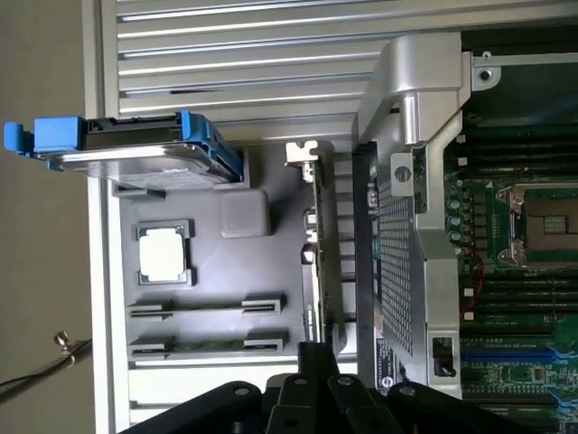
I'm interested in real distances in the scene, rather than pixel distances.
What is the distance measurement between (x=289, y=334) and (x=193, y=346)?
9.5cm

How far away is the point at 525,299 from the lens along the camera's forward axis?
32.0 centimetres

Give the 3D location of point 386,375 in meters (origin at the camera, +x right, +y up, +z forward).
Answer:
(0.092, -0.144, 0.329)

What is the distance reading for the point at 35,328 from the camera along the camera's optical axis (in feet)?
4.113

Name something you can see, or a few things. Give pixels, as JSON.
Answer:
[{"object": "grey tray", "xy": [271, 209]}]

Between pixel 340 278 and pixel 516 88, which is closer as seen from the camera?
pixel 516 88

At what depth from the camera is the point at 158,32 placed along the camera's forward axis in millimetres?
370

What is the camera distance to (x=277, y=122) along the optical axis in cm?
35.6

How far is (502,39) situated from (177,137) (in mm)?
183

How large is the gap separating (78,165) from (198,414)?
0.197 metres

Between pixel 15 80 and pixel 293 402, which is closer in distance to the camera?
pixel 293 402

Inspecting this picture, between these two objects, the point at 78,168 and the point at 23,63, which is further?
the point at 23,63

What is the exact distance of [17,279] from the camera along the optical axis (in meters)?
1.266

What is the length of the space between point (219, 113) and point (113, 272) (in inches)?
7.70

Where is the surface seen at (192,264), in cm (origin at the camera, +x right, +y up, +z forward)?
(-9.5, -4.3, 35.2)

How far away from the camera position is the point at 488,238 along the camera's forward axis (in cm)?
32.6

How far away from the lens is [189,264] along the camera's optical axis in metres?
0.352

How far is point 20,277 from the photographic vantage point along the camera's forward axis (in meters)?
1.265
